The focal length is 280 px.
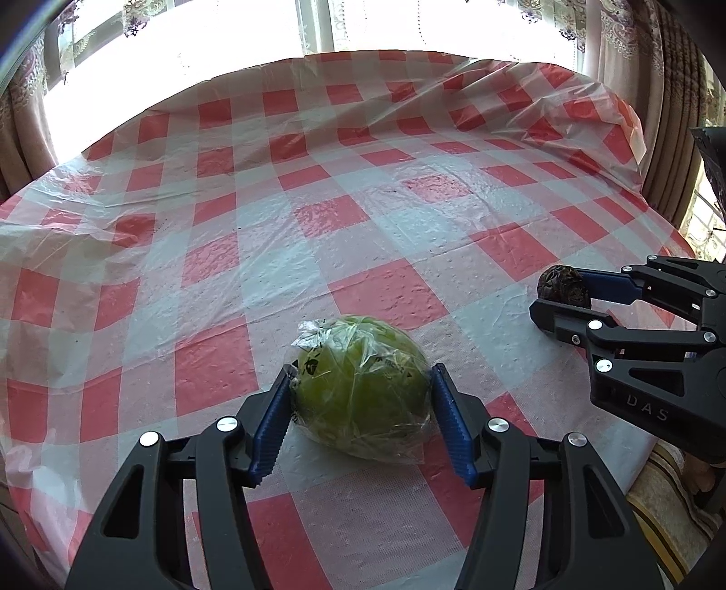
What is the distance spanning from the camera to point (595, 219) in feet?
0.72

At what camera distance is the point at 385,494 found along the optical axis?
3.85 inches

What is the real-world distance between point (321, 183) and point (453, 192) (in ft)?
0.47

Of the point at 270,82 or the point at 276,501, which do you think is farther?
the point at 270,82

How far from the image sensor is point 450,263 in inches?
7.27

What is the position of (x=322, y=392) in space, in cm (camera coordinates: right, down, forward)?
(-1.5, 3.3, 9.5)

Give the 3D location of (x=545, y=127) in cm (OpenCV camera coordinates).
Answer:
(32.7, -31.4, 35.4)

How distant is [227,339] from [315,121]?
0.39m

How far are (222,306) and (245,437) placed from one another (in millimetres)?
130

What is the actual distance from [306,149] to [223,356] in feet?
1.15

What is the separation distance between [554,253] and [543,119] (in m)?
0.37

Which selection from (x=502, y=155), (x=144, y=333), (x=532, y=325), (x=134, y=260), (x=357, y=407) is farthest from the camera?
(x=502, y=155)

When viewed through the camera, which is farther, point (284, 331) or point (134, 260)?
point (134, 260)

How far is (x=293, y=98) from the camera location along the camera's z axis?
37.6 cm

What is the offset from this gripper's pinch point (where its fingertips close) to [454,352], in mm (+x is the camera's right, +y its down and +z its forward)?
(47, -8, 10)

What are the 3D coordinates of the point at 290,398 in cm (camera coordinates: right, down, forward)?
(-2.9, 3.8, 10.2)

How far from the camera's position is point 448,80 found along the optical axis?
403 mm

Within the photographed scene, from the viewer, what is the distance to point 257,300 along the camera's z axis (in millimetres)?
177

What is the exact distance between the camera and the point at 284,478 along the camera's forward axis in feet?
0.34

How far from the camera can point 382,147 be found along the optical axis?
0.36 meters

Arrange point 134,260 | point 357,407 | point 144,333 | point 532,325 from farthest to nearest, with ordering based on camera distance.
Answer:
point 134,260 → point 144,333 → point 532,325 → point 357,407

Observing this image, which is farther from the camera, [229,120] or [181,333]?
[229,120]

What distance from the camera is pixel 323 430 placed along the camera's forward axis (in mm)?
96

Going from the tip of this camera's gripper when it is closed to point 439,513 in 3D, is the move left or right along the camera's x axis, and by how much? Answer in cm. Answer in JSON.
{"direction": "right", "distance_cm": 3.2}

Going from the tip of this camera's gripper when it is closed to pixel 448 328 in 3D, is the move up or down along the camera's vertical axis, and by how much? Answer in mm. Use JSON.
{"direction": "up", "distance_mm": 19}

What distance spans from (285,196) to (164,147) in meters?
0.27

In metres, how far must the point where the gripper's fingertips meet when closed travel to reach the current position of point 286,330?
0.06
